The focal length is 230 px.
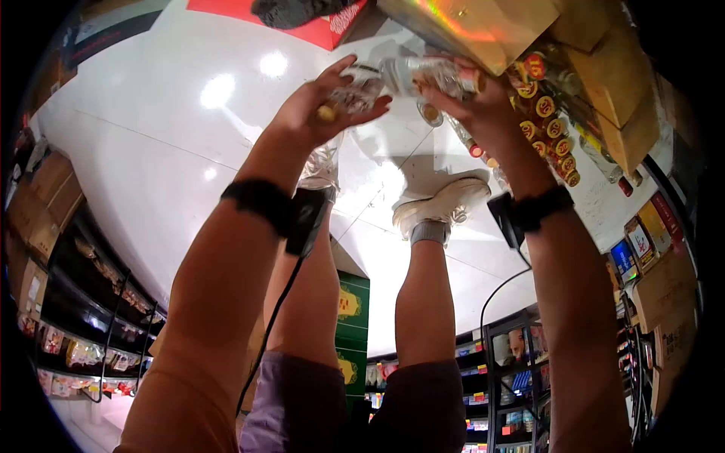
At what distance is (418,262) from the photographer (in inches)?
20.87

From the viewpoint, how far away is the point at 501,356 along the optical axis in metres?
1.417

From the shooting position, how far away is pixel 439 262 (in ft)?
1.698

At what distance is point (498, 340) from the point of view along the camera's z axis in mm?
1511

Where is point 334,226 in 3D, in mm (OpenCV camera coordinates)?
(-79, -10, 758)

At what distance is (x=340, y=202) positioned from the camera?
670 millimetres

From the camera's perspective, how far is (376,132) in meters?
0.491

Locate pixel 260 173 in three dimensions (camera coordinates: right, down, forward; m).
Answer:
(-0.100, -0.056, 0.216)

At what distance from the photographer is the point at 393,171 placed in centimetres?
57.5

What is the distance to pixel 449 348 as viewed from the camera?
0.381 metres

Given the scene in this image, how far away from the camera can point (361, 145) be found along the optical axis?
0.519 m
